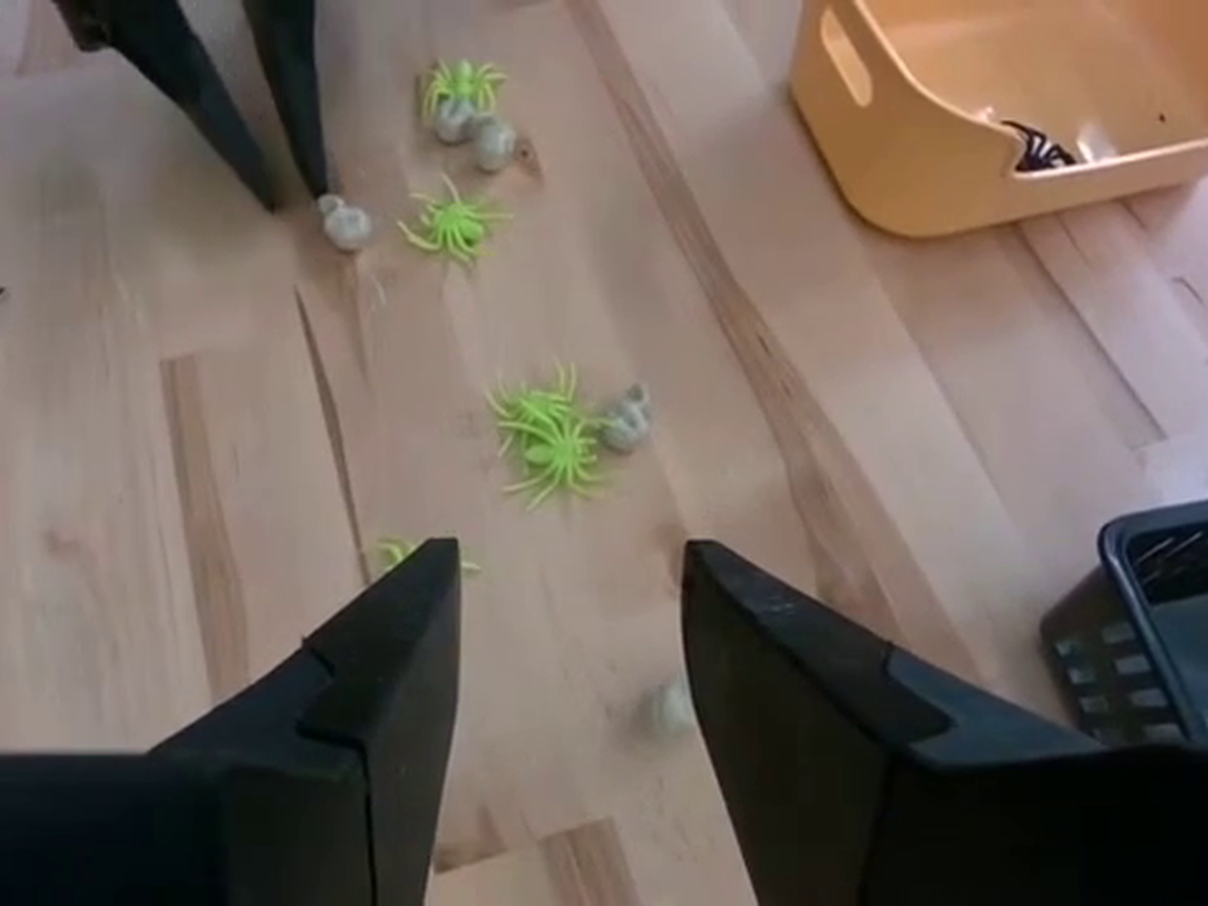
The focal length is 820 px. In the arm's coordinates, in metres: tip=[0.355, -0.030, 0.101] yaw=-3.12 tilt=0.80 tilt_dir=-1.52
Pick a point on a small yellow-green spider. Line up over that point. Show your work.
Small yellow-green spider: pixel (469, 84)
Where the gripper would land: (565, 700)
Error right in the image ~ -0.030 m
Error up in the image ~ 0.203 m
Image right, in the arm's axes = (cos(yaw), sin(yaw)) = (cos(-3.12), sin(-3.12)) = (-1.000, -0.022)
Image up, in the arm's axes = (-sin(yaw), cos(yaw)) = (0.022, -1.000)
Move = error right * image right + error up * image up = -0.030 * (-1.000, -0.022) + 0.203 * (0.022, -1.000) = (0.034, -0.202) m
New position = tip + move = (0.355, -0.030) + (0.034, -0.202) = (0.389, -0.232) m
Length of the move = sqrt(0.034**2 + (-0.202)**2) = 0.205 m
Lined up before moving (within 0.02 m)? 0.205 >= 0.02, so no
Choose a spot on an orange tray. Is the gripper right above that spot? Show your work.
Orange tray: pixel (1156, 84)
Where the gripper would land: (565, 700)
Error right in the image ~ 0.209 m
Error up in the image ~ 0.205 m
Image right, in the arm's axes = (cos(yaw), sin(yaw)) = (cos(-3.12), sin(-3.12)) = (-1.000, -0.022)
Image up, in the arm's axes = (-sin(yaw), cos(yaw)) = (0.022, -1.000)
Move = error right * image right + error up * image up = 0.209 * (-1.000, -0.022) + 0.205 * (0.022, -1.000) = (-0.204, -0.210) m
New position = tip + move = (0.355, -0.030) + (-0.204, -0.210) = (0.151, -0.240) m
Length of the move = sqrt((-0.204)**2 + (-0.210)**2) = 0.293 m
Lined up (within 0.02 m)? 0.293 >= 0.02, so no
